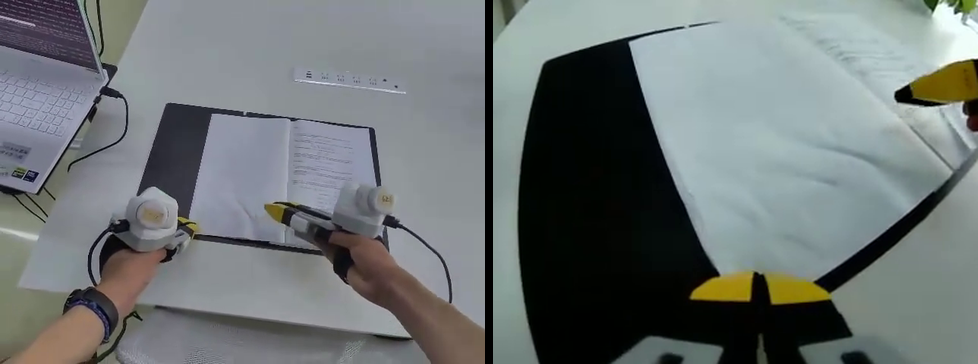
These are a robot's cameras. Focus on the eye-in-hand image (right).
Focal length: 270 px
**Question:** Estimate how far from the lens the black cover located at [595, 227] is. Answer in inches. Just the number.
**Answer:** 5.4

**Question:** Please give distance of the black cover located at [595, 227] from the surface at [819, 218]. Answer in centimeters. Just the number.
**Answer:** 12.6

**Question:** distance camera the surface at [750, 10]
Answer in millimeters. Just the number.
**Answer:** 347

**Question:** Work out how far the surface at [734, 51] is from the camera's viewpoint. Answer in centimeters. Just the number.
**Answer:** 25.0

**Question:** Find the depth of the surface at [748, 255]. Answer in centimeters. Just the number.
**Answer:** 13.4

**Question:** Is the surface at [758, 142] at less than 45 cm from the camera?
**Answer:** yes

